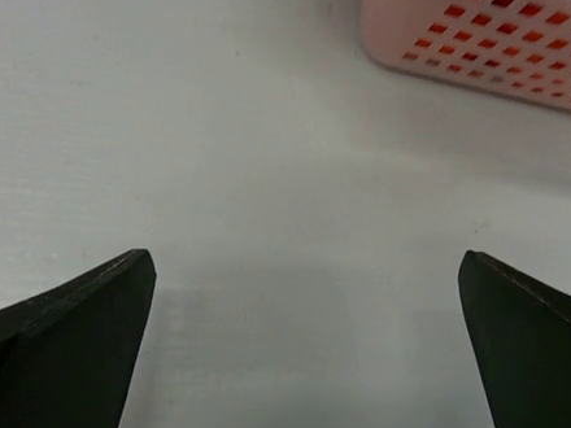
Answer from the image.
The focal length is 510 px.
Tell me the distance between the camera and the point at (x=97, y=227). A rough figure will do.
I'd estimate 189 millimetres.
Please compare the point at (x=440, y=164) and the point at (x=3, y=337) and say which is nearer to the camera.
The point at (x=3, y=337), by the look of it.
Need the closer of the point at (x=396, y=391) and the point at (x=200, y=70) to the camera.
The closer one is the point at (x=396, y=391).
From the camera, how far is the point at (x=92, y=418)? A rough figure will do.
Looks like 113 millimetres.
How far from the point at (x=3, y=337) is the point at (x=440, y=164)? A rough figure will do.
The distance is about 188 millimetres.
How far back from the lens is the point at (x=327, y=206)? A rough figure will do.
Close to 210 millimetres.
